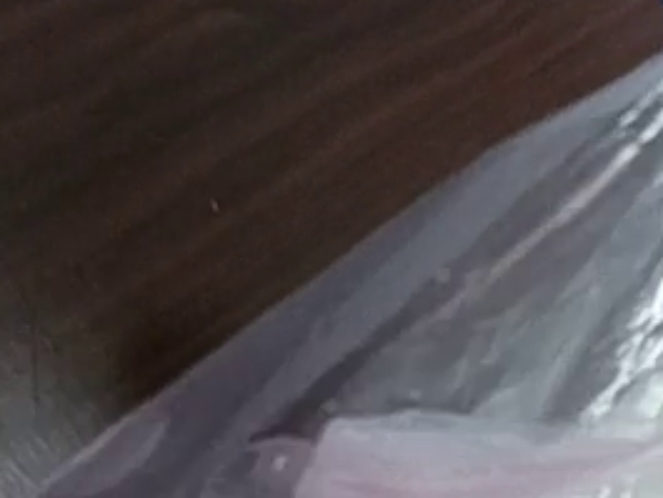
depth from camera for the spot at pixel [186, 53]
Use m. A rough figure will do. Somewhere near 0.31 m.
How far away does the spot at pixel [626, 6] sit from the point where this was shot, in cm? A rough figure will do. 47 cm from the camera.
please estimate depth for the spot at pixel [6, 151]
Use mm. Looks like 261 mm.
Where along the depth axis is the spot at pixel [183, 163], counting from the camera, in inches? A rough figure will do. I'd estimate 11 in.
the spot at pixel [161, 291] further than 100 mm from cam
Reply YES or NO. YES
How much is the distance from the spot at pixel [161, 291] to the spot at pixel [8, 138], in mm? It's about 71 mm.
